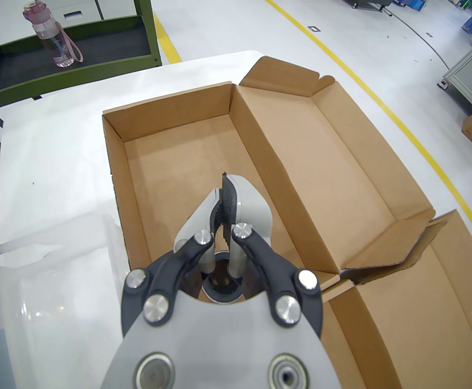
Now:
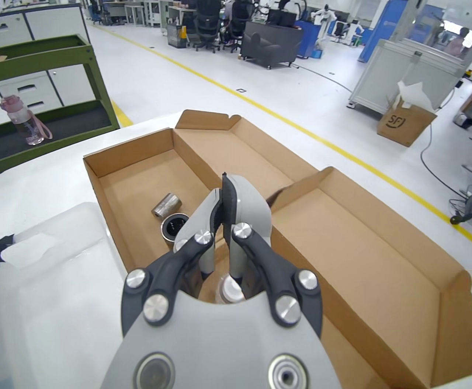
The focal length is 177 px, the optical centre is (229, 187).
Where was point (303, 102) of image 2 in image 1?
[387, 63]
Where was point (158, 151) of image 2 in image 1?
[207, 114]
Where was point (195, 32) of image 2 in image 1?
out of view
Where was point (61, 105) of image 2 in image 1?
[100, 18]
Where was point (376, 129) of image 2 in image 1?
[462, 125]
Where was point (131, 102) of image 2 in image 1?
[178, 23]
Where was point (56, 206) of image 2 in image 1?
[69, 172]
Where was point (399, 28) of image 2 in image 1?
out of view
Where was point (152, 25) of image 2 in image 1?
out of view
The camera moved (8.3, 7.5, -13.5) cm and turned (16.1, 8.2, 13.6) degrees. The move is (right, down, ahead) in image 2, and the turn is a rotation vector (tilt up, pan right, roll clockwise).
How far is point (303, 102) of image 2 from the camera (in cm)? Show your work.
In image 1: (387, 63)
Lens distortion: too large to triangulate
Estimated depth ≈ 223.9 cm
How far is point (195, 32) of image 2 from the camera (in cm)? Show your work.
In image 1: out of view, so can't triangulate
Estimated depth ≈ 344.5 cm
